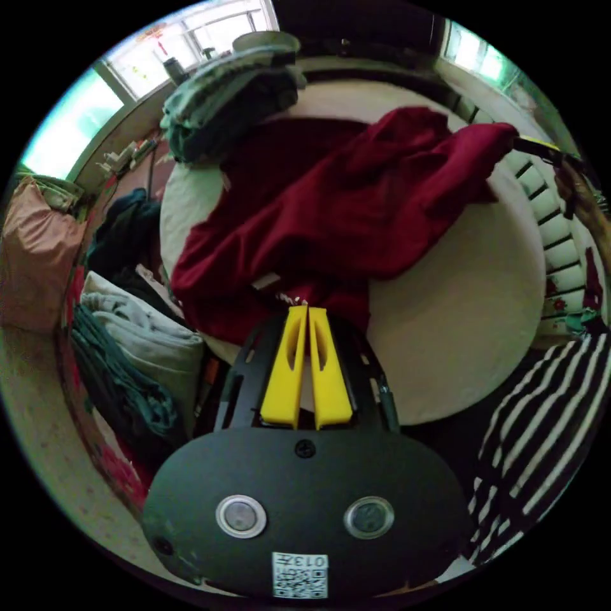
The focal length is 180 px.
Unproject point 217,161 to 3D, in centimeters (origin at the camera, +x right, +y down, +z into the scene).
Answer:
(-20.7, -33.3, 28.7)

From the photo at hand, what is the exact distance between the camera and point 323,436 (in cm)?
4.9

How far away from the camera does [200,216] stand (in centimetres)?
29.0

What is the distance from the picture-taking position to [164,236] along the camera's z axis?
0.984ft

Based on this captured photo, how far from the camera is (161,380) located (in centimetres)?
20.1

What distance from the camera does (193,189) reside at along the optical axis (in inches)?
11.59

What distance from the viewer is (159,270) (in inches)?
14.40

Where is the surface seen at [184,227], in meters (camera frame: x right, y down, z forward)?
(-0.260, -0.171, 0.294)

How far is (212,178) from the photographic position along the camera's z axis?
290mm

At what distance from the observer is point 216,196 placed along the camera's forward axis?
0.942 feet

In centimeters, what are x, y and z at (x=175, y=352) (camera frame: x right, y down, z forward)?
(-19.7, 6.2, 21.7)

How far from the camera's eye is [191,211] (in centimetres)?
29.3
